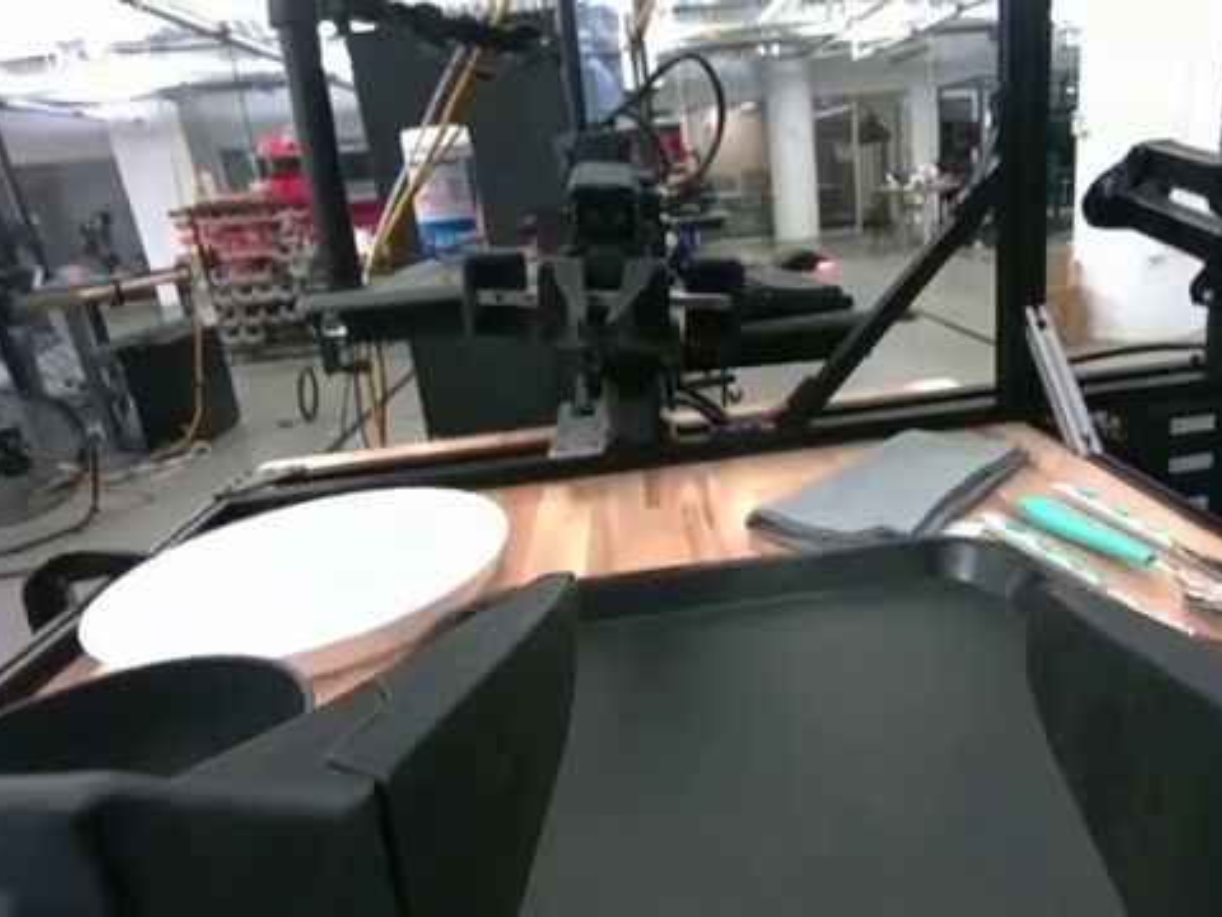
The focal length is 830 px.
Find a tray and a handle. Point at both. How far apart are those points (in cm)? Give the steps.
Tray: at (808, 775), depth ≈ 34.1 cm
Handle: at (1052, 518), depth ≈ 56.0 cm
Gap across the image ≈ 20.9 cm
Depth gap = 56.0 − 34.1 = 21.9 cm
Total distance = √(gap across the image² + depth gap²) = √(20.9² + 21.9²) = 30.3 cm
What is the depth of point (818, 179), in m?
4.240
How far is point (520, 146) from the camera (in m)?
1.286
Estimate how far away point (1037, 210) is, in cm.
70.3
